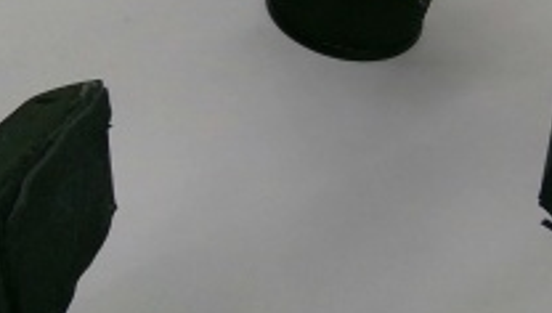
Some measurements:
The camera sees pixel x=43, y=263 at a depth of 3.1 in.
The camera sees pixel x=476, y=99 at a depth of 10.6 in.
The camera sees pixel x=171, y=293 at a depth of 7.4 in.
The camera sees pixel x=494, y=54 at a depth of 11.6 in.
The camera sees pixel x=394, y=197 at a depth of 8.9 in.
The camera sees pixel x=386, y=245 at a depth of 8.3 in.
